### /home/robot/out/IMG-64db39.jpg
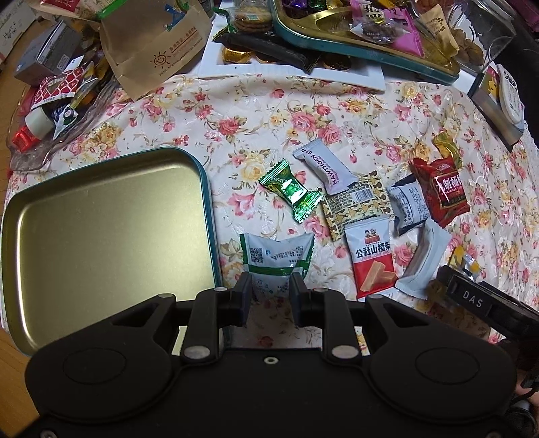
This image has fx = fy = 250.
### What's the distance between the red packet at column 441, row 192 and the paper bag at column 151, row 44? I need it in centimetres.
35.5

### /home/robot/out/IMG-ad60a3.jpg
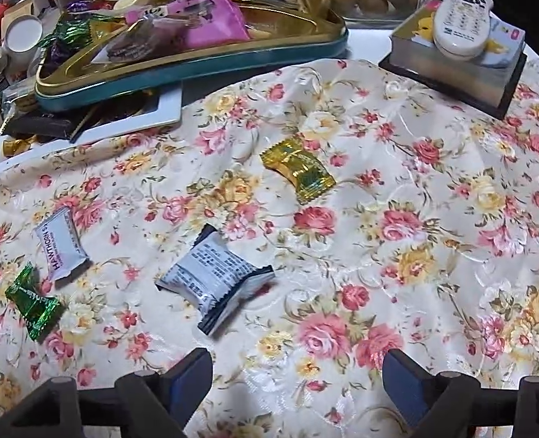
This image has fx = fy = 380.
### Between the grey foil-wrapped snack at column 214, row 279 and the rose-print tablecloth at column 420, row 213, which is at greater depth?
rose-print tablecloth

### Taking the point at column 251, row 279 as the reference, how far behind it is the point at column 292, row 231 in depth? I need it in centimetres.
3.2

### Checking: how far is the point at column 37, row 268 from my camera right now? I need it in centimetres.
25.3

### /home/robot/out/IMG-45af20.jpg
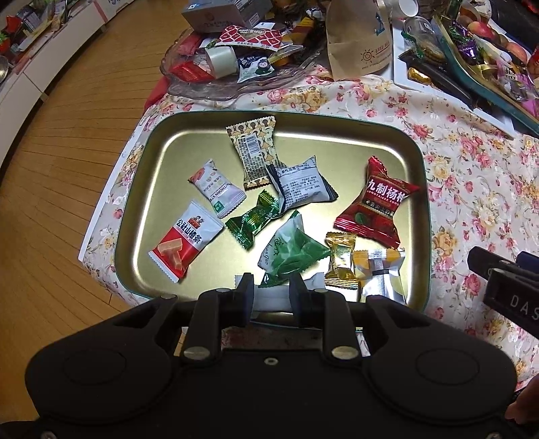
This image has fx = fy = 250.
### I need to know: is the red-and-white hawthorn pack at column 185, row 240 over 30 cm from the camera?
no

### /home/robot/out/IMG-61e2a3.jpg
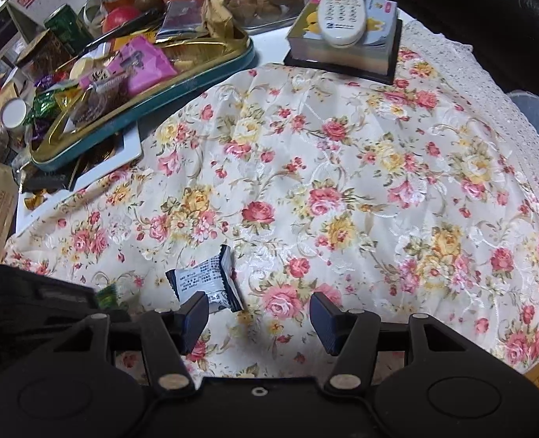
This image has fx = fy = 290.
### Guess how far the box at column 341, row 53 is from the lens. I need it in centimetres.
26.9

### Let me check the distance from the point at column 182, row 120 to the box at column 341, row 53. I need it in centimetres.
17.9

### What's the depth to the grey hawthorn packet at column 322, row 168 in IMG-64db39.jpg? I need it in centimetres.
22.5

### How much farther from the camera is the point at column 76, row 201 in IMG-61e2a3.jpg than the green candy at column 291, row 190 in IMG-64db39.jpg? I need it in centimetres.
5.0

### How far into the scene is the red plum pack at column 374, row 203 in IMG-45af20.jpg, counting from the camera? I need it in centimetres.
21.1

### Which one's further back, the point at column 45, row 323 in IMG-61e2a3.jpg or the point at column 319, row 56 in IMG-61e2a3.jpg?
point at column 319, row 56 in IMG-61e2a3.jpg

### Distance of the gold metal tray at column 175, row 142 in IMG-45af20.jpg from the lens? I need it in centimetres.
28.3

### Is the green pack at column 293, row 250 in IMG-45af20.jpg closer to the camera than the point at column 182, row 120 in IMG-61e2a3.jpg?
yes

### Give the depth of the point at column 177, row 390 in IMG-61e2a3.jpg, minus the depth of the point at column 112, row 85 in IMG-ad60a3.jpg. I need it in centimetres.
-24.3

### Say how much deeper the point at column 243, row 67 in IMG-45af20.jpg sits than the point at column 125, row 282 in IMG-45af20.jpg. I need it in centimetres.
7.2

